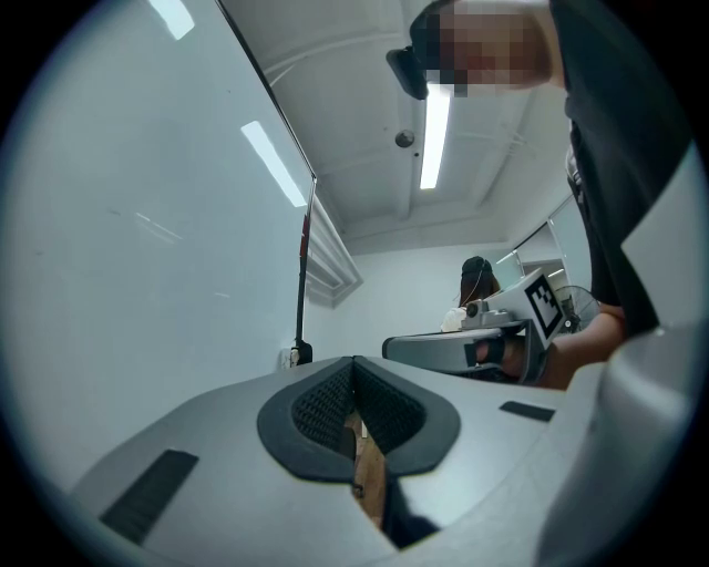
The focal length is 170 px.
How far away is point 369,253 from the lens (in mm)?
3261

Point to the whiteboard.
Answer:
(133, 276)

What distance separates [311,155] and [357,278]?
209.2cm

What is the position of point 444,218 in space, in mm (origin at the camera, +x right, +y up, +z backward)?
(1860, 1259, -3070)

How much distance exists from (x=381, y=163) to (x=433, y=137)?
3.415 feet

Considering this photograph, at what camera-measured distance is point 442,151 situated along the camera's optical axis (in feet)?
5.050

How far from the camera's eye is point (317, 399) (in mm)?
72

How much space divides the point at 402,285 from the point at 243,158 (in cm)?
280.1

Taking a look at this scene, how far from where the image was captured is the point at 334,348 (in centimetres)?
268.6

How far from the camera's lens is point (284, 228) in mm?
339

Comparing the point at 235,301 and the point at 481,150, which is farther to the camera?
the point at 481,150

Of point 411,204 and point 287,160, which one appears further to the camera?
point 411,204

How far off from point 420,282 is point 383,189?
5.935ft

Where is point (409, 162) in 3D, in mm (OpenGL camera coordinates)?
(850, 1815, -2191)

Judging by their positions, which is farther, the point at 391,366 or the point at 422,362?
the point at 422,362

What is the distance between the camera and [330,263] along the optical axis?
7.269ft

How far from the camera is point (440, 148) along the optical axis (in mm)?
1514

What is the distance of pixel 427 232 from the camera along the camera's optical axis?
3.090m
